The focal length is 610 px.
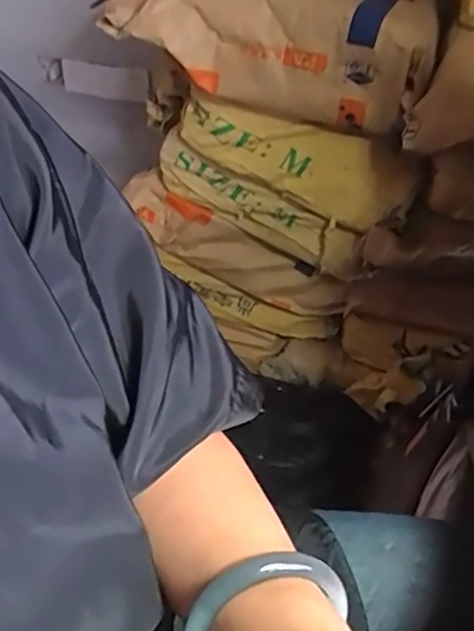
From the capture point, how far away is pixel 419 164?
1.025 meters

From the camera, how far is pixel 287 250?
50.34 inches

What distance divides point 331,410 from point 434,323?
30.4 cm

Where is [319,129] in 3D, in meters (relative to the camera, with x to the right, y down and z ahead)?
(0.145, -0.326, 1.076)

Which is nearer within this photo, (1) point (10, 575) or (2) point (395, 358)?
(1) point (10, 575)

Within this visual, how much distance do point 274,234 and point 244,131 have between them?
235mm

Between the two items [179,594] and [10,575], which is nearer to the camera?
[10,575]

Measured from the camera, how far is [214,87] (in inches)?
40.74

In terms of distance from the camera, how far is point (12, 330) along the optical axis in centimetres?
21.7

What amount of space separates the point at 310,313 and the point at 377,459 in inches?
14.00

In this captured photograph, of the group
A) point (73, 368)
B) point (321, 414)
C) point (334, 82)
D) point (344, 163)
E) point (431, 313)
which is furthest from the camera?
point (321, 414)

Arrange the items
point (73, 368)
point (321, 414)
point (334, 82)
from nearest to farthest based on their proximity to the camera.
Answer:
point (73, 368), point (334, 82), point (321, 414)

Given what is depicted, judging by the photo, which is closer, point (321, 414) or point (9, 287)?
point (9, 287)

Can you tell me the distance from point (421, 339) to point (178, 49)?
76.2cm

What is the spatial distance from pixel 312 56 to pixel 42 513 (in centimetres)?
91.5

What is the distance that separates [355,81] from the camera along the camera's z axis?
98.6 centimetres

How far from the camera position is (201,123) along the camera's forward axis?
115.1cm

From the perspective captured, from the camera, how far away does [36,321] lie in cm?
22.2

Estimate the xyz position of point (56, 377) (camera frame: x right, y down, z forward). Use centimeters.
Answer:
(-6.9, 2.4, 23.2)

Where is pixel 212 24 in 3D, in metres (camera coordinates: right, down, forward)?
(-0.040, -0.478, 1.006)

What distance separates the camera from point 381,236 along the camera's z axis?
1101 mm

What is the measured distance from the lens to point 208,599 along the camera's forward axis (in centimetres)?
24.3

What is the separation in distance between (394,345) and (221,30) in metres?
0.729
